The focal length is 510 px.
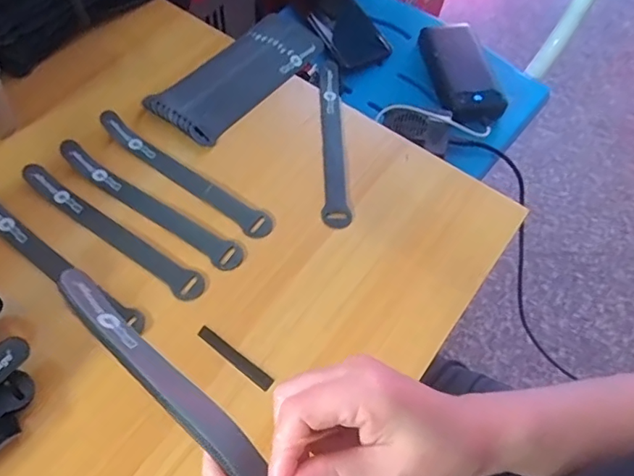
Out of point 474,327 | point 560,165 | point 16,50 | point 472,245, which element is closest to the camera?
point 472,245

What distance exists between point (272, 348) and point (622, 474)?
23.4cm

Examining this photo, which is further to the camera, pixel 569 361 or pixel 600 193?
pixel 600 193

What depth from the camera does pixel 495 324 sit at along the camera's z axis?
39.85 inches

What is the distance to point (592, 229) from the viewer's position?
1.238 m

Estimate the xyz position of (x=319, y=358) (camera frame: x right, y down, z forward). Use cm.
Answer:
(0.2, 9.5, 39.4)

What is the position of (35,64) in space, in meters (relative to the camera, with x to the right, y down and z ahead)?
(-0.313, -0.192, 0.550)

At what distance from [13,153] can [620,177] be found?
1.442 metres

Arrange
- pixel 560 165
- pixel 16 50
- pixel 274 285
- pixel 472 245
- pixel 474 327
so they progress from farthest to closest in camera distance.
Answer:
pixel 560 165 > pixel 474 327 > pixel 16 50 > pixel 472 245 > pixel 274 285

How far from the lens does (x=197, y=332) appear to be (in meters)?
0.397

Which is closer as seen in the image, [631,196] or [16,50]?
[16,50]

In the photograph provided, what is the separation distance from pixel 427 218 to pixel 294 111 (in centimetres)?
18.6

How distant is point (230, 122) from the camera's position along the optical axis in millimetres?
515

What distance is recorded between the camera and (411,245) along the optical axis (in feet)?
1.501

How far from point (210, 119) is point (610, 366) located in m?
0.962

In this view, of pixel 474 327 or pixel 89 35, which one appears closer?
pixel 89 35

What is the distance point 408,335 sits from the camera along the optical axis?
41.3cm

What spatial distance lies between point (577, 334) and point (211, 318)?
0.892 m

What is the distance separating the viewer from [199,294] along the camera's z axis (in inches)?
16.30

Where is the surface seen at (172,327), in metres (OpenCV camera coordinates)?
(-0.117, 0.072, 0.398)

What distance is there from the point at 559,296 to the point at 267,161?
0.833 meters

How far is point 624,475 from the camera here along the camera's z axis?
0.246m

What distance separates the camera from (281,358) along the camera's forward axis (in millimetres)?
391
